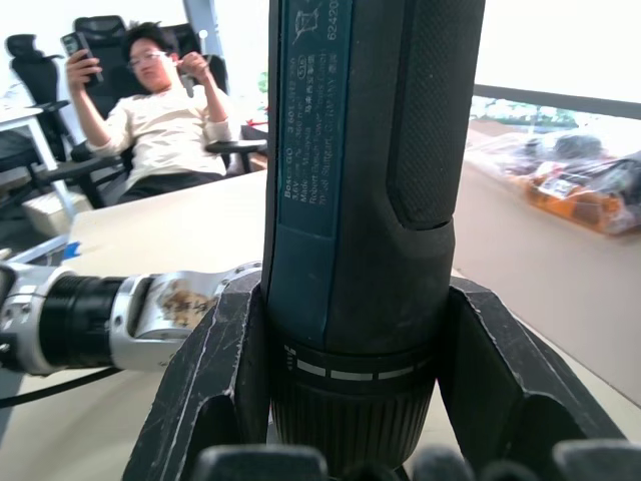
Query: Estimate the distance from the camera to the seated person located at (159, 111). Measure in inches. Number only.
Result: 59.0
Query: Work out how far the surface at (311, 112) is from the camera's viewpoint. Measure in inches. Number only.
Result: 2.5
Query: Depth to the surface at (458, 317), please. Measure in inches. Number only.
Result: 3.0
